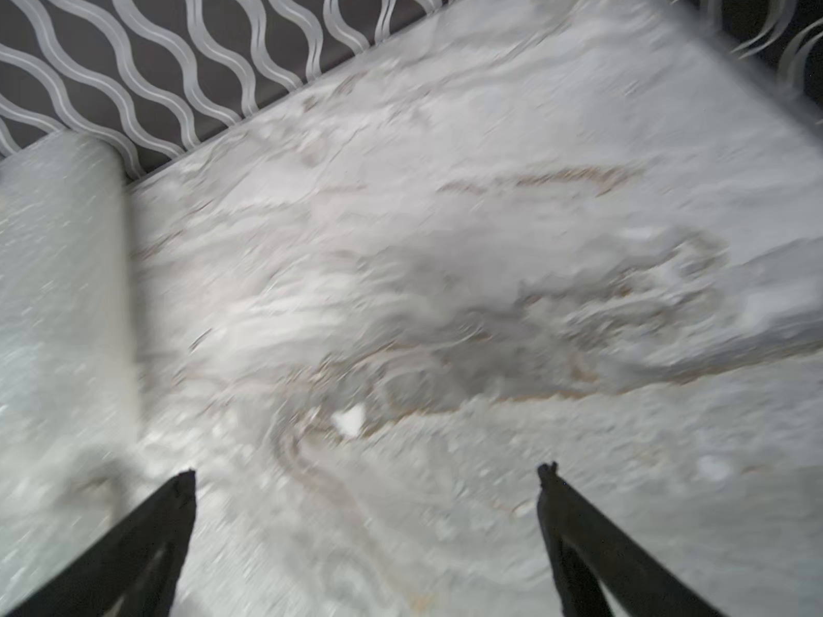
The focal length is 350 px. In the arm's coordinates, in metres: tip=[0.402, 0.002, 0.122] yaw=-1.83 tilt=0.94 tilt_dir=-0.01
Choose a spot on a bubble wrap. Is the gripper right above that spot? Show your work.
Bubble wrap: pixel (15, 411)
Going straight down, the gripper lands at: (438, 490)
Offset right in the image ≈ -0.232 m
Offset up in the image ≈ 0.037 m
Image right, in the arm's axes = (cos(yaw), sin(yaw)) = (cos(-1.83), sin(-1.83)) = (-0.256, -0.967)
Image up, in the arm's axes = (-sin(yaw), cos(yaw)) = (0.967, -0.256)
Move = offset right * image right + offset up * image up = -0.232 * (-0.256, -0.967) + 0.037 * (0.967, -0.256) = (0.095, 0.215) m
Goal = tip + move = (0.402, 0.002) + (0.095, 0.215) = (0.497, 0.217) m
Length of the move = sqrt(0.095^2 + 0.215^2) = 0.235 m
Lined up (within 0.02 m)? 0.235 >= 0.02, so no
